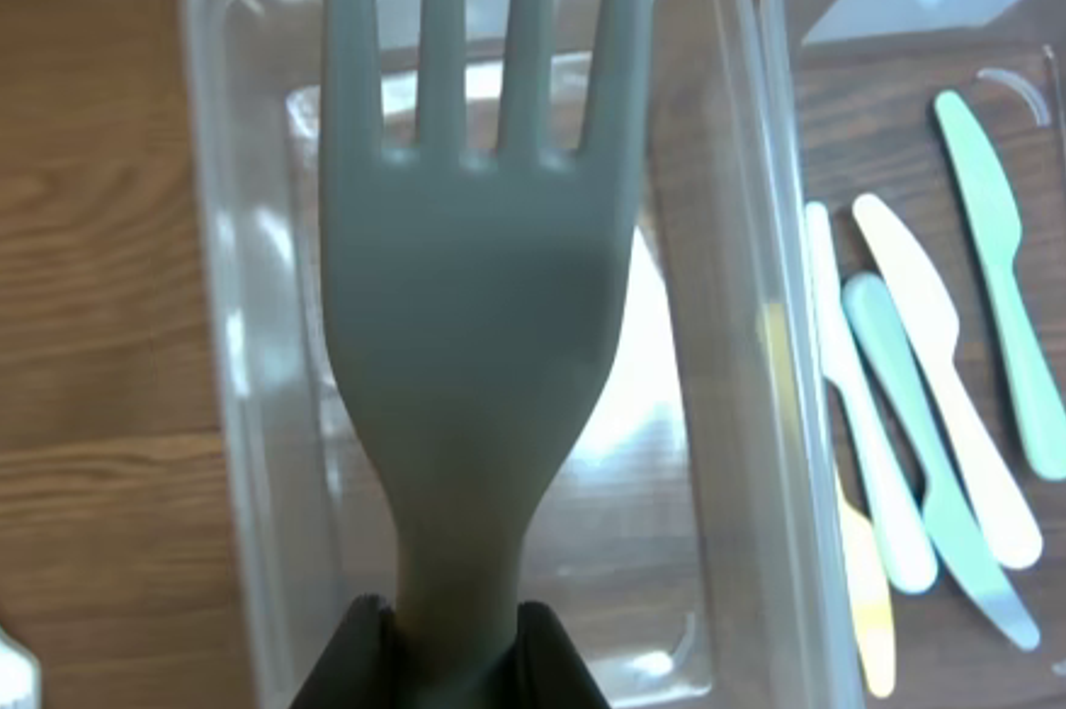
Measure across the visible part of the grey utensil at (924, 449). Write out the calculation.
True span ≈ 17.0 cm
Endpoints: (850, 280), (1006, 635)
Span in the image = √((1006 - 850)² + (635 - 280)²) = 388 px
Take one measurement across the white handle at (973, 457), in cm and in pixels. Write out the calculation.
True span ≈ 9.6 cm
Endpoints: (930, 370), (1028, 566)
Span in the image = √((1028 - 930)² + (566 - 370)²) = 219 px
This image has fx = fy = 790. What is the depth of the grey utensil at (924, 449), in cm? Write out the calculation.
Distance = focal length · true span / span in the image = 790 · 17.0 / 388 = 34.6 cm
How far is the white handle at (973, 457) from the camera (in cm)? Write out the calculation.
Distance = focal length · true span / span in the image = 790 · 9.6 / 219 = 34.6 cm
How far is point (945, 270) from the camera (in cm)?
35.3
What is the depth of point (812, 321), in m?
0.256
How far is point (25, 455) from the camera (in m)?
0.349
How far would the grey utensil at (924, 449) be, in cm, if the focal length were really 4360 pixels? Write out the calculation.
Distance = focal length · true span / span in the image = 4360 · 17.0 / 388 = 191.0 cm
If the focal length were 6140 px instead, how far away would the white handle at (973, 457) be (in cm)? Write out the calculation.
Distance = focal length · true span / span in the image = 6140 · 9.6 / 219 = 269.2 cm
